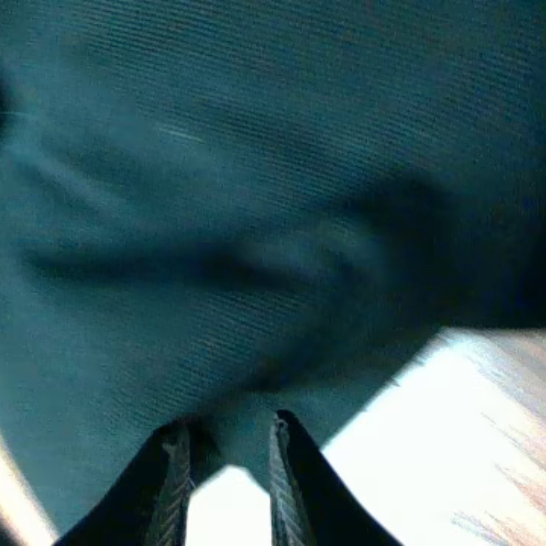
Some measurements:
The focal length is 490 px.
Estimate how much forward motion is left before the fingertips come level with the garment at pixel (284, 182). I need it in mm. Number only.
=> 50
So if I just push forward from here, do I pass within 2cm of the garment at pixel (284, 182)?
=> nope
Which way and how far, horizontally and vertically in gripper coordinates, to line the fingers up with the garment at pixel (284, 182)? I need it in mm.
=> 14 to the right, then 40 up
